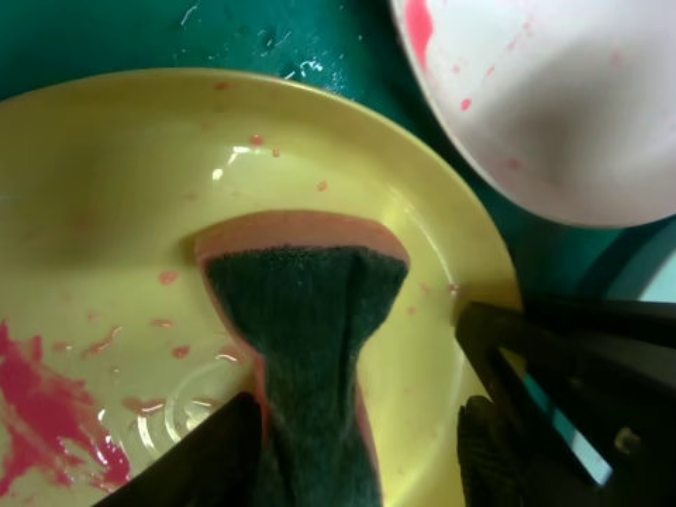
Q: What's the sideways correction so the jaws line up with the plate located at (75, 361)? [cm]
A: Looks like 7.3 cm to the left.
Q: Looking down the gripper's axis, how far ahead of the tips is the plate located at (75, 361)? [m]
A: Still 0.023 m.
